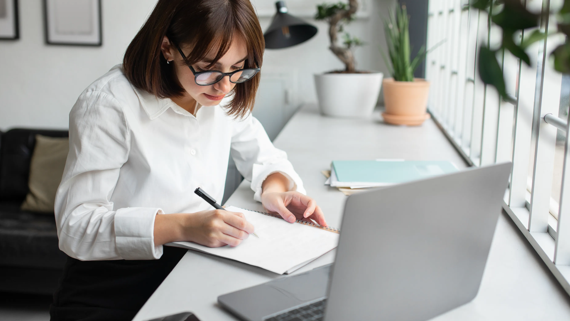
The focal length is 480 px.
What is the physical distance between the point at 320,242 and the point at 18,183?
233 cm

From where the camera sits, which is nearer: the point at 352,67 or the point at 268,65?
the point at 352,67

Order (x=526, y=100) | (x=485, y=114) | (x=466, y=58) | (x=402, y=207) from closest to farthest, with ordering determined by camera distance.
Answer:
(x=402, y=207)
(x=526, y=100)
(x=485, y=114)
(x=466, y=58)

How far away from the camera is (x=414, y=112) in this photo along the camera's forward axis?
2.21 metres

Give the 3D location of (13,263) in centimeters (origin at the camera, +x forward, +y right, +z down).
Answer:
(215, -121, 46)

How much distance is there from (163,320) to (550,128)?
0.89 m

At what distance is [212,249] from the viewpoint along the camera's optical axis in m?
0.89

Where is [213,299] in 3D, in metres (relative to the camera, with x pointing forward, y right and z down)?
(0.73, -0.11, 0.21)

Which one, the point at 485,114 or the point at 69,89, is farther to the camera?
the point at 69,89

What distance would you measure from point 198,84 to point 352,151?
0.85 metres

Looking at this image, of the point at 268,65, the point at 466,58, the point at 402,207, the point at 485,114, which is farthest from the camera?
the point at 268,65

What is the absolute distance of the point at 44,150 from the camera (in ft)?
8.73

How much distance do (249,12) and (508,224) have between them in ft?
2.46

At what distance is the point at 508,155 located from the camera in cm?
139

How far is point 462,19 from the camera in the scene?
2009 millimetres

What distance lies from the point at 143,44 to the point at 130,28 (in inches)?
81.1

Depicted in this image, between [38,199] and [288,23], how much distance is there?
1.56 meters

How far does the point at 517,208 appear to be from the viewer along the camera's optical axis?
1140 mm

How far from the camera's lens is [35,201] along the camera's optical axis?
2.49m

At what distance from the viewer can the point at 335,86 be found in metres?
2.42

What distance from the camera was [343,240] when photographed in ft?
1.68

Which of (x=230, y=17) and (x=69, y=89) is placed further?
(x=69, y=89)

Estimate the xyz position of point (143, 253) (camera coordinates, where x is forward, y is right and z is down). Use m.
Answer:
(0.94, -0.28, 0.18)
